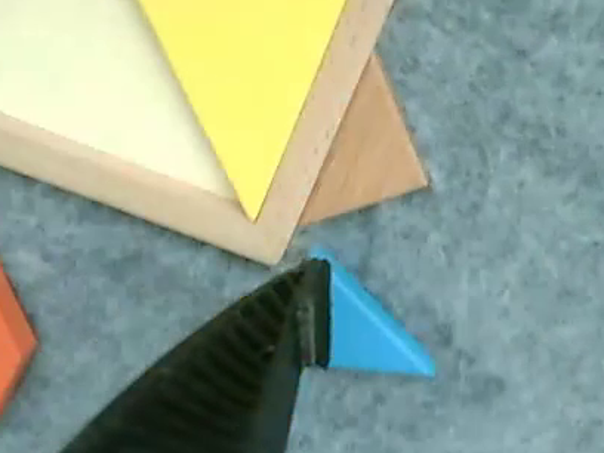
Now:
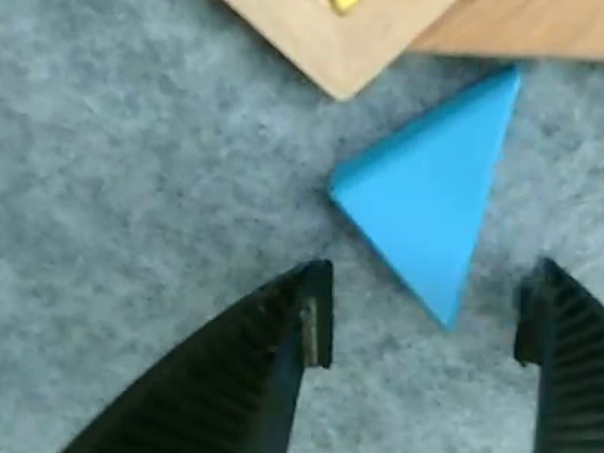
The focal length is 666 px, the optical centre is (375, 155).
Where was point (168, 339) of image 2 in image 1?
hidden
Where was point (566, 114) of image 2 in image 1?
[411, 224]
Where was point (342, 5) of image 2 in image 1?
[252, 217]
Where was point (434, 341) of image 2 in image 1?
[405, 388]
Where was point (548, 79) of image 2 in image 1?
[388, 209]
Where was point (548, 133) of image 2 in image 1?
[406, 237]
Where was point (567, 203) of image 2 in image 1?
[439, 272]
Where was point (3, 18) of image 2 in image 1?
[85, 284]
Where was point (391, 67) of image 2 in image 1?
[298, 235]
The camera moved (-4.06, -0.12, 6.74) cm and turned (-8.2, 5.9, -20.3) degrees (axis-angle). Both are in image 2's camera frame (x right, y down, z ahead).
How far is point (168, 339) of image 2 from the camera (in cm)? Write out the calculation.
In image 1: hidden, so can't triangulate
Estimated depth: about 13.2 cm
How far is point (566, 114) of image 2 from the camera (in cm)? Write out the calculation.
In image 1: (411, 224)
Lens distortion: small
Corrected for the turn = (411, 224) rotated by (8.2, -5.9, 20.3) degrees = (334, 126)
Shift in x = 334 - 566 = -232 px
Pixels from centre = 334 - 375 = -41 px
Depth = (focal length * move right - pixels from centre * move ahead) / shift = (666 * (-4.06) - (-41) * 6.74) / (-232) = (-2703.96 - (-276.34)) / (-232) = -2427.62 / (-232) = 10.5 cm
